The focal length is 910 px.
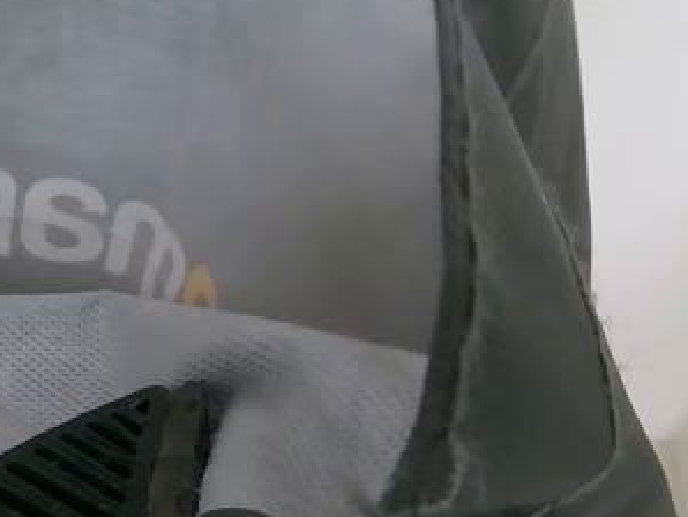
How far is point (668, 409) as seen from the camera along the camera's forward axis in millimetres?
496

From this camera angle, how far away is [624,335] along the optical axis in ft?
1.497

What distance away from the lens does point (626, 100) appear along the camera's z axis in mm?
355

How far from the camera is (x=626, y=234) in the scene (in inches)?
15.98

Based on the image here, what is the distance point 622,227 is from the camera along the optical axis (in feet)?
1.325

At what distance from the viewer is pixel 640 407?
1.629 ft
